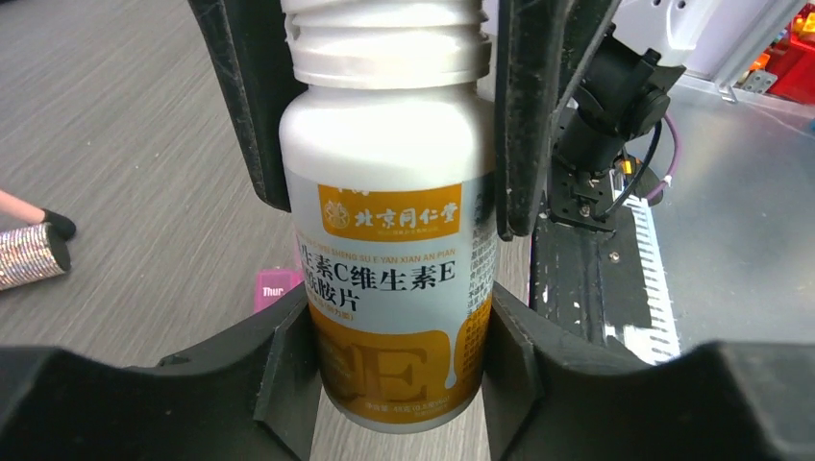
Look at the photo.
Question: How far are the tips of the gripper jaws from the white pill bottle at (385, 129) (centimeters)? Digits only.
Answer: 8.5

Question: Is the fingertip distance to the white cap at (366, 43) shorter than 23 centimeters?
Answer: Yes

